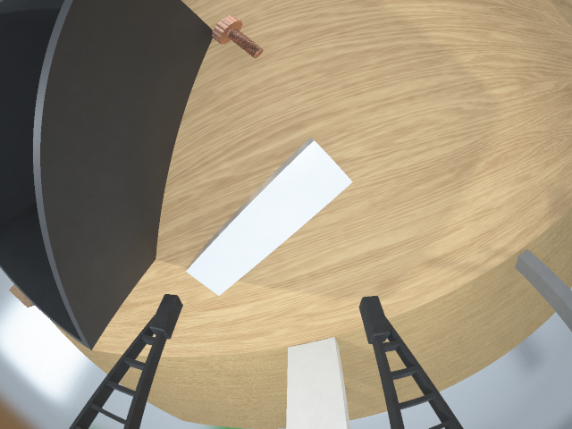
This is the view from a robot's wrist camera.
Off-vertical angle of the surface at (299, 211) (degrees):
90
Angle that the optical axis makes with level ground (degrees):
65
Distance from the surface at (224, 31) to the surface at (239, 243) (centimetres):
13.3
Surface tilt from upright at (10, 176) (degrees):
0
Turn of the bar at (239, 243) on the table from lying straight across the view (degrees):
45
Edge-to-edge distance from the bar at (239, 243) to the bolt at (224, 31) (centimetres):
6.0
